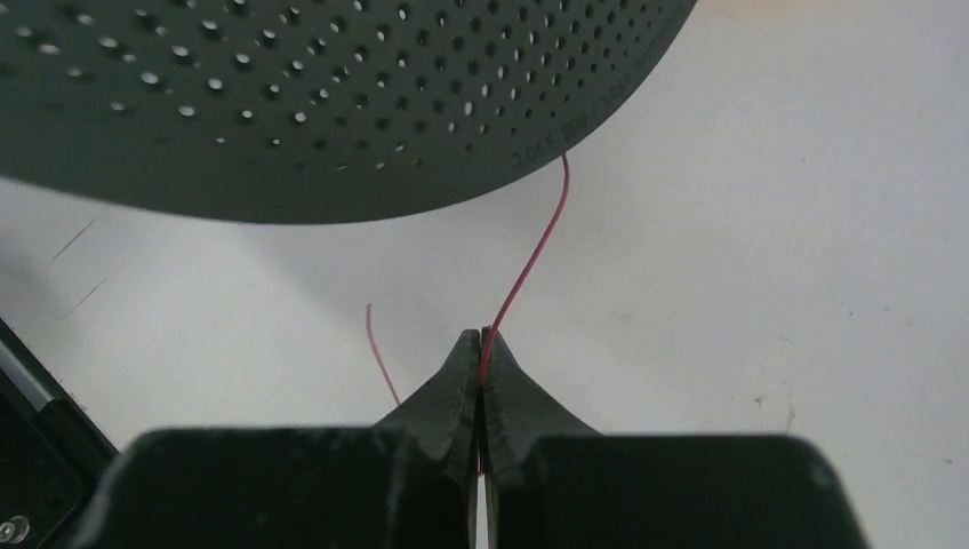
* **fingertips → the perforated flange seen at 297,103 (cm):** 8.1
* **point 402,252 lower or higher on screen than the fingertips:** higher
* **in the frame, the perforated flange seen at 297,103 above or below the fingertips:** above
